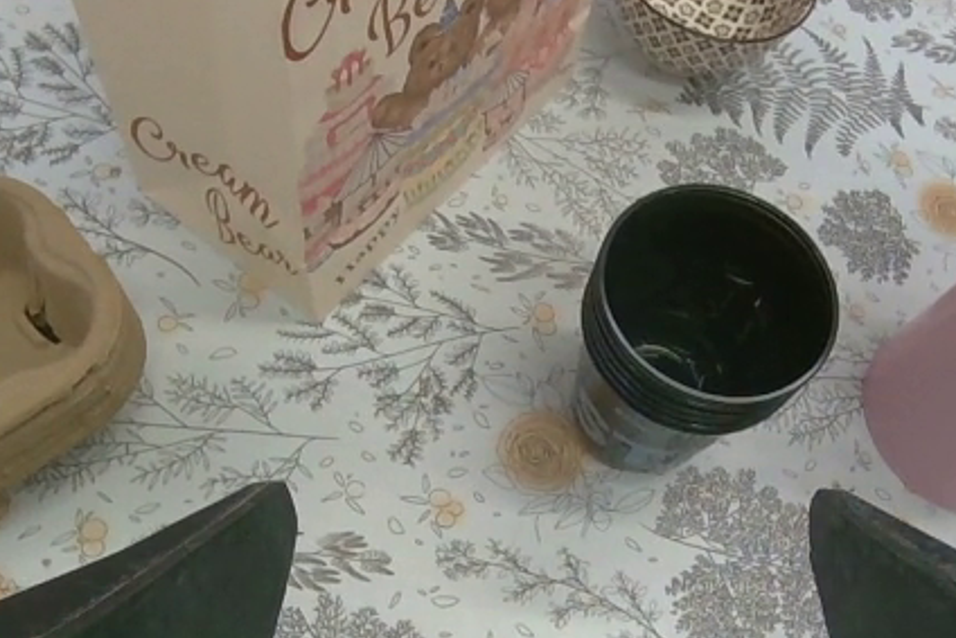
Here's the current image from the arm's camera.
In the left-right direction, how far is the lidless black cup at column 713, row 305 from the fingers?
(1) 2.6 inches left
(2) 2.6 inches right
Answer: 2
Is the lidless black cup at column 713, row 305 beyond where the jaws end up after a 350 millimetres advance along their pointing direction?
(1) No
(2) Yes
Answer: 1
